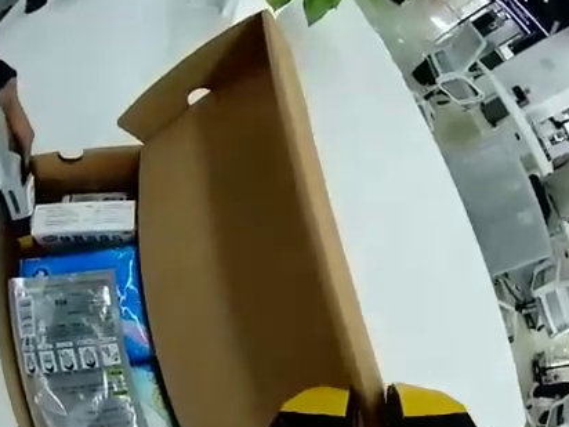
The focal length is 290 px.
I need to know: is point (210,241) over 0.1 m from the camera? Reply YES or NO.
YES
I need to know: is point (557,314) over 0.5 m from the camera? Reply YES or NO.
YES
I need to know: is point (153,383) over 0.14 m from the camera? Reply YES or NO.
YES
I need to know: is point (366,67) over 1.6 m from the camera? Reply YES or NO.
NO
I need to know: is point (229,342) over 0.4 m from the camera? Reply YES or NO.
NO
